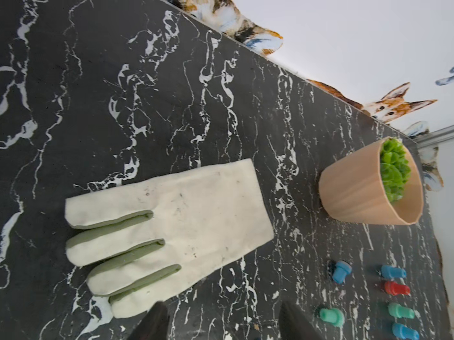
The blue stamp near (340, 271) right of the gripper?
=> yes
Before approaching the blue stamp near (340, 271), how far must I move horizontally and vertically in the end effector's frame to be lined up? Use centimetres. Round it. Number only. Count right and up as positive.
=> 21, -22
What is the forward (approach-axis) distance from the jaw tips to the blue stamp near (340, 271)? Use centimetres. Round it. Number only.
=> 23
